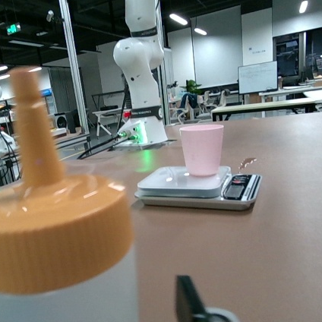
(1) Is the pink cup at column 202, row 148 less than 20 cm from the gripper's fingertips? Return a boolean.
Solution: False
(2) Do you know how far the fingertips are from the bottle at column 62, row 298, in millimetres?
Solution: roughly 86 mm
